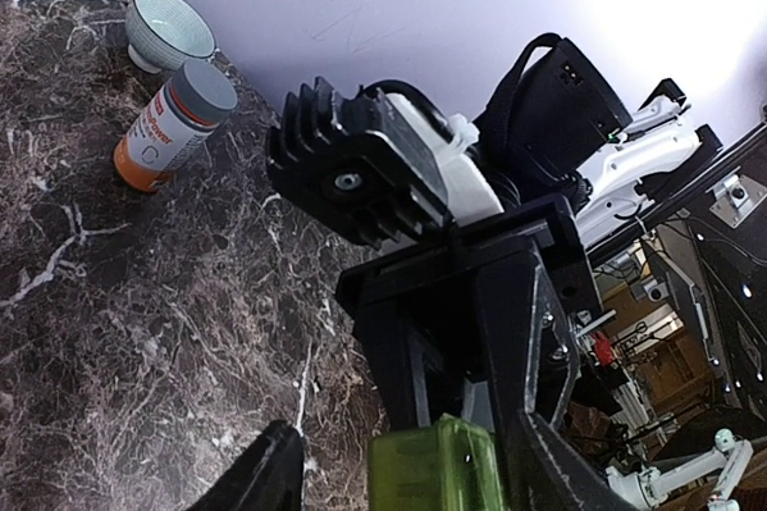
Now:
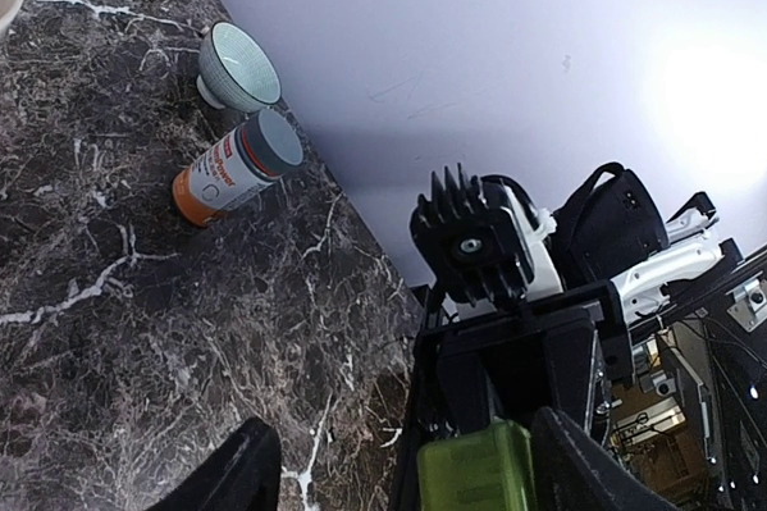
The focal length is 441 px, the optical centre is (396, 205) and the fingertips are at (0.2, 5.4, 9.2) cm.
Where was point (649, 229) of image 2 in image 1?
[601, 106]
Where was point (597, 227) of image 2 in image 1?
[535, 113]
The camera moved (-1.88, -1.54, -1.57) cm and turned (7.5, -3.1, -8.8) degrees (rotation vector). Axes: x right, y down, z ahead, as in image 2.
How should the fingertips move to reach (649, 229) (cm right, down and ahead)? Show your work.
Same point in image 1: (601, 106)
Lens distortion: too large to triangulate
Estimated depth ≈ 23.0 cm
Right of the camera ≈ 15.0 cm
Down from the camera ≈ 1.4 cm
From the fingertips = (right, down, depth) - fingertips = (15.0, 1.4, 23.0) - (0.2, 5.4, 9.2) = (14.8, -4.0, 13.8) cm
Is that point where the fingertips would close? no
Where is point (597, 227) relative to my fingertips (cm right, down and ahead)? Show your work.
Same point in image 1: (535, 113)
Lens distortion: too large to triangulate
Estimated depth ≈ 24.1 cm
Right of the camera ≈ 11.9 cm
Down from the camera ≈ 1.3 cm
From the fingertips = (right, down, depth) - fingertips = (11.9, 1.3, 24.1) - (0.2, 5.4, 9.2) = (11.7, -4.1, 14.9) cm
Is that point where the fingertips would close? no
